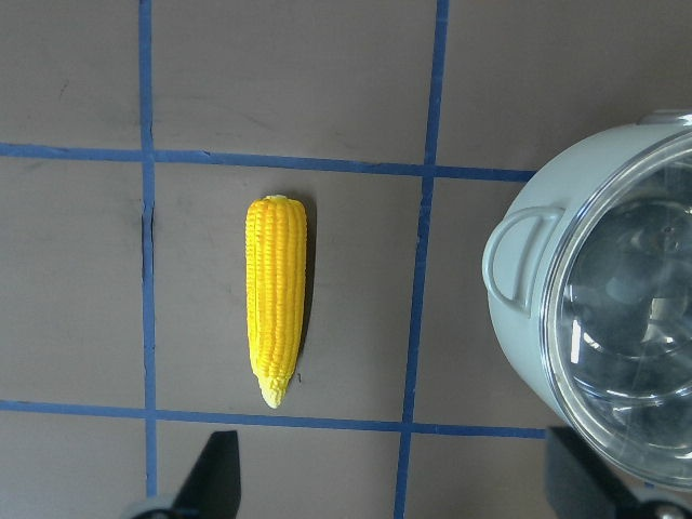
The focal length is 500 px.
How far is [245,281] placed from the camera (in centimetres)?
44.6

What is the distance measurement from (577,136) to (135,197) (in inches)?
14.98

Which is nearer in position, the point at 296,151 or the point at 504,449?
the point at 296,151

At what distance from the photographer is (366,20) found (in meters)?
0.406

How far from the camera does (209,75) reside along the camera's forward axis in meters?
0.413

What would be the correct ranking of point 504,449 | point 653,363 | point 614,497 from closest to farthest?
point 614,497
point 653,363
point 504,449

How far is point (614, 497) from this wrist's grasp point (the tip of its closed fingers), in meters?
0.069

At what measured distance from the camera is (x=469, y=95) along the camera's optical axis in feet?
1.365

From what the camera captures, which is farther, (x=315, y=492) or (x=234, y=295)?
(x=315, y=492)

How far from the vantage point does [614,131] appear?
1.189 feet

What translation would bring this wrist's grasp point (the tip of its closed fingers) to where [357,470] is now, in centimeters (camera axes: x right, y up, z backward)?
(-0.6, -14.4, -31.7)

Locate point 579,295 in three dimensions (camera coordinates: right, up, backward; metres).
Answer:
(0.177, -0.029, -0.388)

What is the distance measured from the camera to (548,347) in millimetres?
315

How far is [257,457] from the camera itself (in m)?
0.476

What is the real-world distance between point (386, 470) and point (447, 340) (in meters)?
0.141

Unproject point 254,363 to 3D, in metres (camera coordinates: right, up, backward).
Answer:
(-0.081, -0.089, -0.422)

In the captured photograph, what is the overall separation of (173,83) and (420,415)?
364mm

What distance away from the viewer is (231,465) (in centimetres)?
13.8

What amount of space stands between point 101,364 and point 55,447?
3.84 inches

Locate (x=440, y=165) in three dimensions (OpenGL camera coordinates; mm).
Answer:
(77, 79, -426)

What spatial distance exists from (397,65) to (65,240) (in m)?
0.323

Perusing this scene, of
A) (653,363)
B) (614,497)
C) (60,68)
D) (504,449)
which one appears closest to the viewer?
(614,497)

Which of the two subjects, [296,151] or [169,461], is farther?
[169,461]

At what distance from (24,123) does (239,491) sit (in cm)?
40.8

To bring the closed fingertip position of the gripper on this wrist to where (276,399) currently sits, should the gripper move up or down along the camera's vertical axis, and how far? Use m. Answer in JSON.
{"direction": "down", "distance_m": 0.064}

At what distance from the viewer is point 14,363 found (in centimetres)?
45.9

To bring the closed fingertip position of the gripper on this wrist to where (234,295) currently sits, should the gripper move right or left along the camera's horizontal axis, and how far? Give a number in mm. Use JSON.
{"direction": "left", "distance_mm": 116}
